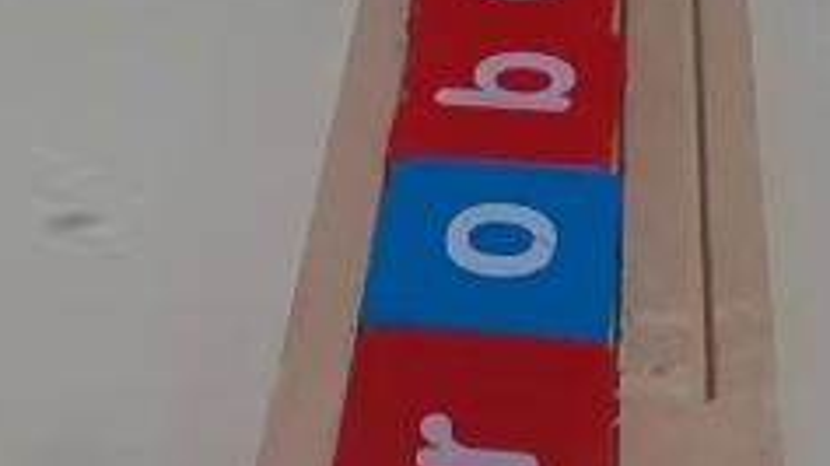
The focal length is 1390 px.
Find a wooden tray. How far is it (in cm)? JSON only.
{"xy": [737, 218], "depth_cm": 19.2}
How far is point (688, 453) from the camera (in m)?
0.167
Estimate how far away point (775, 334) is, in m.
0.178
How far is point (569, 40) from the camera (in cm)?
20.8
